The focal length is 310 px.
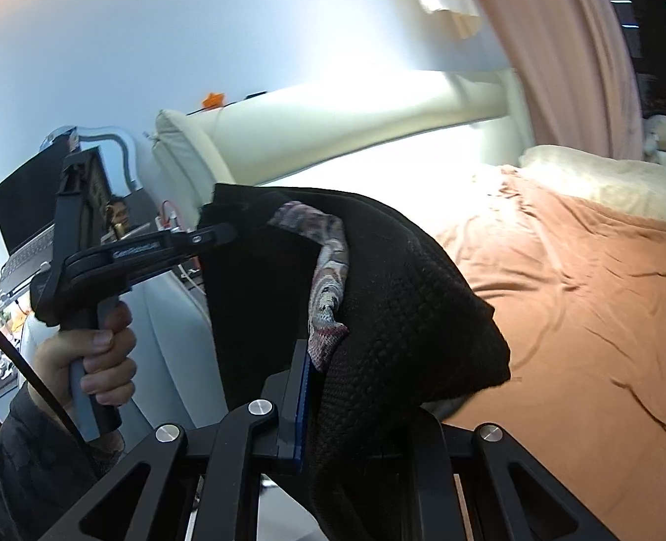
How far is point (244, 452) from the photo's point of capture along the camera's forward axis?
0.061 metres

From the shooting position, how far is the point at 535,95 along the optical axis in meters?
1.083

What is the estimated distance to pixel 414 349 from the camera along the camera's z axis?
0.232ft

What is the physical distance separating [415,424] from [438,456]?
0.014 metres

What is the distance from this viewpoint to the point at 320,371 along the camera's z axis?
10.5 centimetres

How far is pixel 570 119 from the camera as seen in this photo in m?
0.981

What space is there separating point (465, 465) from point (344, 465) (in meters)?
0.033

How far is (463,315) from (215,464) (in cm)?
6.6

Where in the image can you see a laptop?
(25,215)

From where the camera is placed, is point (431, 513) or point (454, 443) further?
point (454, 443)

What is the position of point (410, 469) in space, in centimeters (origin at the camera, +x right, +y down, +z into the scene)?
(1.8, 4.5, 5.9)

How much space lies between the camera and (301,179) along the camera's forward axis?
3.365 ft

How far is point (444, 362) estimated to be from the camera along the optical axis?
0.229 ft

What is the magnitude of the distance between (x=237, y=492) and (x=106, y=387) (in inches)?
6.59

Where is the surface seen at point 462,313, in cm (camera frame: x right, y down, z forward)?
(3.0, 1.0, 6.7)

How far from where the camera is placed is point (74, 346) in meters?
0.142

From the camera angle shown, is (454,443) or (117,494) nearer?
(117,494)

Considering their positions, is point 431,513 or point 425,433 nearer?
point 431,513
